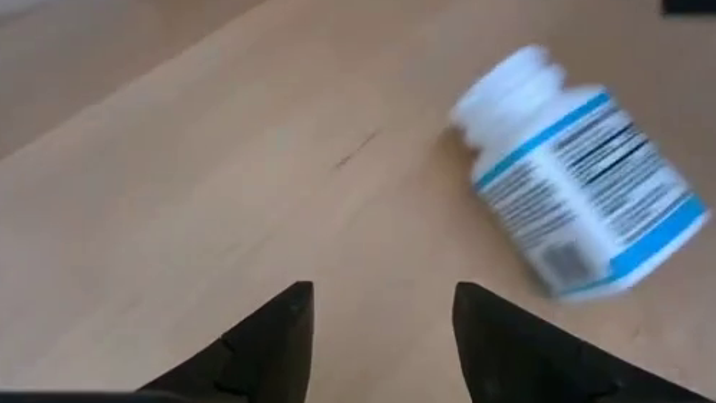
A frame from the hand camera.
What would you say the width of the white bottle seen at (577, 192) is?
0.055 m.

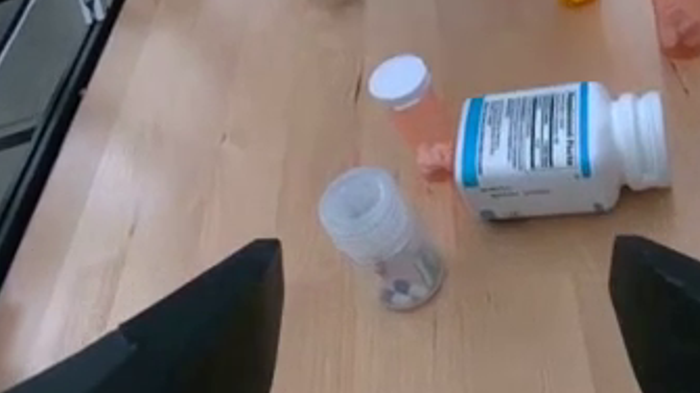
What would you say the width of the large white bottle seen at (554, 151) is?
0.053 m.

